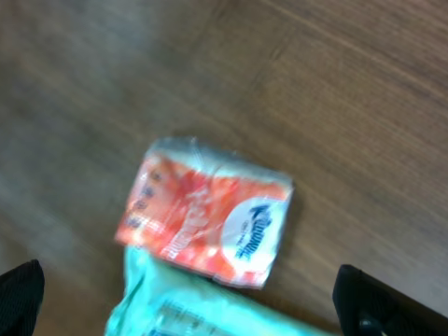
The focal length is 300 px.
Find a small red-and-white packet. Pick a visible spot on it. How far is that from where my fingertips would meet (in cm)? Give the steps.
Where the fingertips would meet: pixel (188, 278), depth: about 9.5 cm
Small red-and-white packet: pixel (208, 201), depth: about 13.7 cm
Ahead = object depth - fingertip depth = 13.7 - 9.5 = 4.2 cm
Right of the fingertips: about 0.9 cm
Down from the fingertips: about -1.9 cm
Distance = sqrt(ahead^2 + right^2 + down^2) = sqrt(4.2^2 + 0.9^2 + (-1.9)^2) = 4.7 cm
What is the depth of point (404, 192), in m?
0.150
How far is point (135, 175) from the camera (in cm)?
17.4
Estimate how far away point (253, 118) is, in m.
0.160
